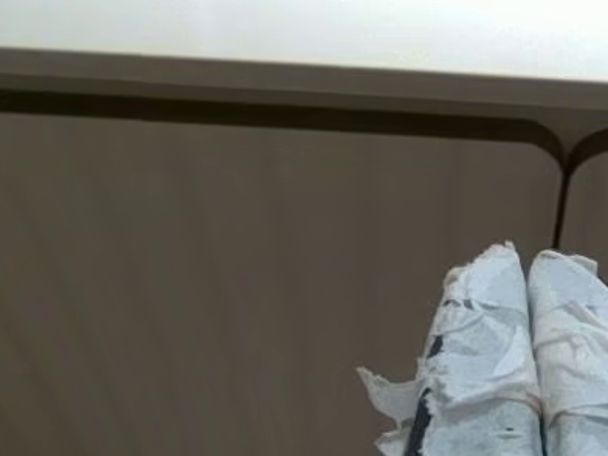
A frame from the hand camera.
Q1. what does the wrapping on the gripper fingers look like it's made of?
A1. it looks like torn white tape or a papery material.

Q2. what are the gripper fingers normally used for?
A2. grabbing and holding things

Q3. Roughly how far is the closed cabinet doors at pixel (177, 368) from the point at (210, 101) in the actual scene? A rough figure will do.
A3. roughly 23 centimetres

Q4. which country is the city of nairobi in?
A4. kenya

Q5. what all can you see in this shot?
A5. there's a white surface along the top, brownish panels with rounded corners below it, and two gripper fingers wrapped in ragged white material.

Q6. distance camera the point at (304, 146)
A rough figure will do.
A6. roughly 49 centimetres

Q7. How far off is the point at (214, 129) from whoever took this picture? A rough figure will do.
A7. roughly 50 centimetres

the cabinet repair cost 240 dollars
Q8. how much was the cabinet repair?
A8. 240 dollars

Q9. Which of the closed cabinet doors at pixel (177, 368) and the point at (16, 69) is at the front, depth-wise?
A9. the point at (16, 69)

